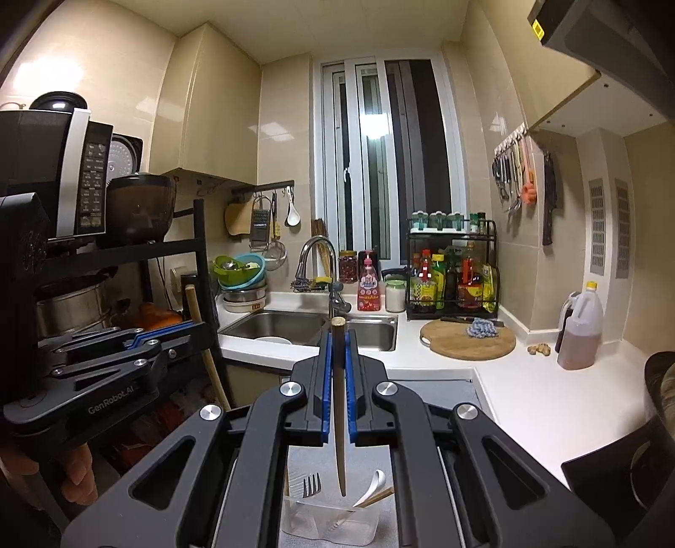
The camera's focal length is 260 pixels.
Between the sauce rack located at x=454, y=274 and the black shelf located at x=127, y=257, the one more in the foreground is the black shelf.
Measured from the camera, the farther of the round cutting board located at x=468, y=342 and the spoon located at x=374, y=485 is the round cutting board.
From the lens, pixel x=532, y=296 is about 65.7 centimeters away.
